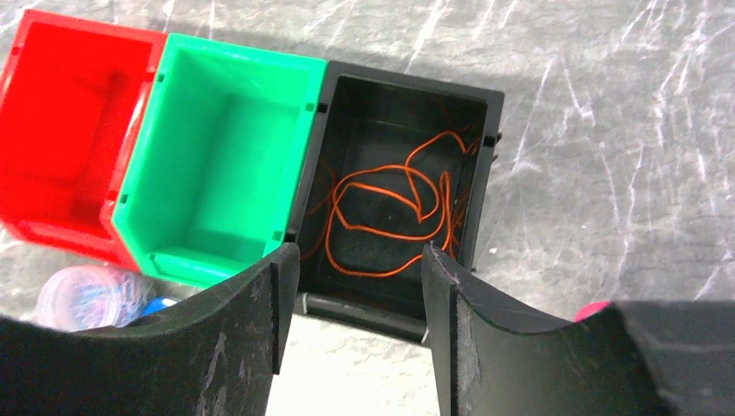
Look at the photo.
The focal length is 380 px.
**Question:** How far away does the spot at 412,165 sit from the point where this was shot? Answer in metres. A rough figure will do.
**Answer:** 0.32 metres.

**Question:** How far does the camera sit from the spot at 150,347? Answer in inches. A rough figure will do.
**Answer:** 2 inches.

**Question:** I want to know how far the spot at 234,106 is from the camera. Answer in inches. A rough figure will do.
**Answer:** 13 inches.

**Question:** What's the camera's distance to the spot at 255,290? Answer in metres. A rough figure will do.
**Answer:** 0.10 metres.

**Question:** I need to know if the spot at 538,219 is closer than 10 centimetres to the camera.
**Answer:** No.

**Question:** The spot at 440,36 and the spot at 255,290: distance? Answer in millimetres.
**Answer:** 307 millimetres.

